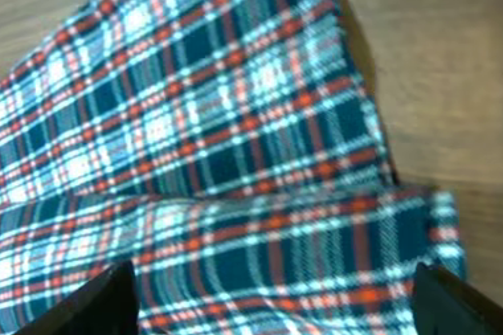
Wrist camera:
Is the plaid garment near <188, 98> left or right of the gripper, and by how much? Use metres. -> left: 0.060
Give the along-axis distance from the fingertip plane to the plaid garment near <188, 98>. Use metres. -> 0.171
